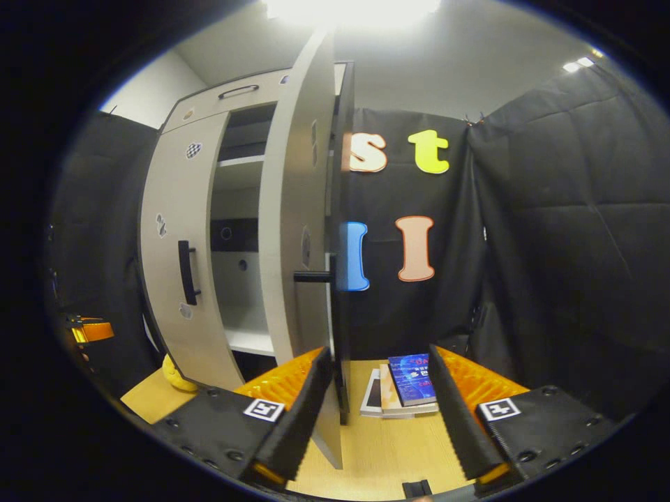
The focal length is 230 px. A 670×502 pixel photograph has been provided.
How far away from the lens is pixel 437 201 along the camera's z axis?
88.0 cm

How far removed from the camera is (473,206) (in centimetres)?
84.1

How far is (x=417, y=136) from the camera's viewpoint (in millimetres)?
880

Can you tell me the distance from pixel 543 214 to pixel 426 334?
75.8 cm

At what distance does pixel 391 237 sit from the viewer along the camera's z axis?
0.880 meters

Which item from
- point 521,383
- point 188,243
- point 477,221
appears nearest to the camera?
point 188,243

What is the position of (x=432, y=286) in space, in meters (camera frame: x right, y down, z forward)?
(0.413, 0.173, 0.887)

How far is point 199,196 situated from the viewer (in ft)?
1.155

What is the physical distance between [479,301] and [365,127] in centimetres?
103.6

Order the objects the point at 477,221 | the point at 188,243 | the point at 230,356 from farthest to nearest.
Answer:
the point at 477,221 > the point at 230,356 > the point at 188,243

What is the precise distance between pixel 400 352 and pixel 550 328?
66.1 cm

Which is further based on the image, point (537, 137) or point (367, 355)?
point (367, 355)

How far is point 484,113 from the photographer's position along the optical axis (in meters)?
0.793

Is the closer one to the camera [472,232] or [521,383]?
[521,383]

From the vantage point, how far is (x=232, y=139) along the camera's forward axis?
1.697 feet

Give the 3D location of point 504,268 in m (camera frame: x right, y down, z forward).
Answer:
(0.643, 0.073, 0.679)

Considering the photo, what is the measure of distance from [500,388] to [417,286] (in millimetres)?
871

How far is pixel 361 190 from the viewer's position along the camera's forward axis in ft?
2.885

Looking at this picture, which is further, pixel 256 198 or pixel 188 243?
pixel 256 198

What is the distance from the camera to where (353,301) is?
0.883m

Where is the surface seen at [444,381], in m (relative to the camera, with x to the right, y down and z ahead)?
(0.053, 0.077, 0.087)

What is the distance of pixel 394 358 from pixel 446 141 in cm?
110.3

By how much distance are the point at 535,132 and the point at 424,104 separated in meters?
0.656
